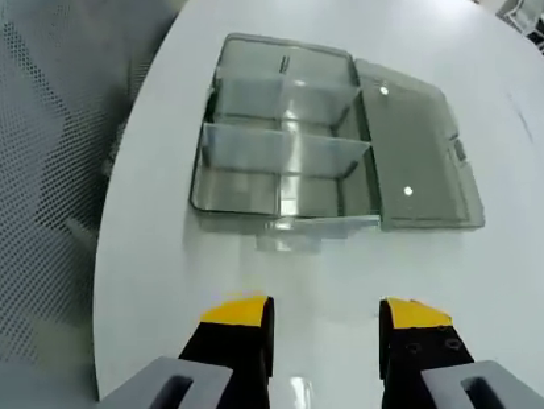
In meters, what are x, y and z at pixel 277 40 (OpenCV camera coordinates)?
(-0.001, -0.141, 0.212)

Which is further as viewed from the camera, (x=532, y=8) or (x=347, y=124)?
(x=532, y=8)

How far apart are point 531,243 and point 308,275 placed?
28.5 centimetres

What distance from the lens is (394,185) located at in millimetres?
196

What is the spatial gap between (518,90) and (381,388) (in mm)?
590

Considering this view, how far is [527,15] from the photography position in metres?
1.522

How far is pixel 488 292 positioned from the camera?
19.9 centimetres

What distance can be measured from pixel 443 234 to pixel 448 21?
50.6cm

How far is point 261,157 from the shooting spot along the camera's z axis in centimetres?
19.9

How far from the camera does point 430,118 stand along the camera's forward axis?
234 mm

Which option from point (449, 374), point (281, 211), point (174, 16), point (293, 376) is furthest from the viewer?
point (174, 16)

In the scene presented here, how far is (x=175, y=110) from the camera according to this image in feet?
0.743

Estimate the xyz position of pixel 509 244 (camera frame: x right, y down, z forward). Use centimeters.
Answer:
(25.3, 5.3, 22.1)

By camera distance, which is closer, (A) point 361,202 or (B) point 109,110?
(A) point 361,202

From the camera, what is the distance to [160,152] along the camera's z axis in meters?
0.210

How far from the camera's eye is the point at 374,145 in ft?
0.681

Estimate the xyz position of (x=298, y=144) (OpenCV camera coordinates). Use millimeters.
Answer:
(17, -39, 178)

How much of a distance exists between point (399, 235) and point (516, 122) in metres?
0.351

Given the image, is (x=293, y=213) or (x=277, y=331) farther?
(x=293, y=213)

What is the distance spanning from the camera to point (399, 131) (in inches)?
8.68

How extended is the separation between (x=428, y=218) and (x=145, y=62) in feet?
1.056

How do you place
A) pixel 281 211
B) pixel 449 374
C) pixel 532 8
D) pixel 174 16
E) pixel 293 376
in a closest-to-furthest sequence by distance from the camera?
pixel 449 374 < pixel 293 376 < pixel 281 211 < pixel 174 16 < pixel 532 8

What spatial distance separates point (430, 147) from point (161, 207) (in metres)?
0.232
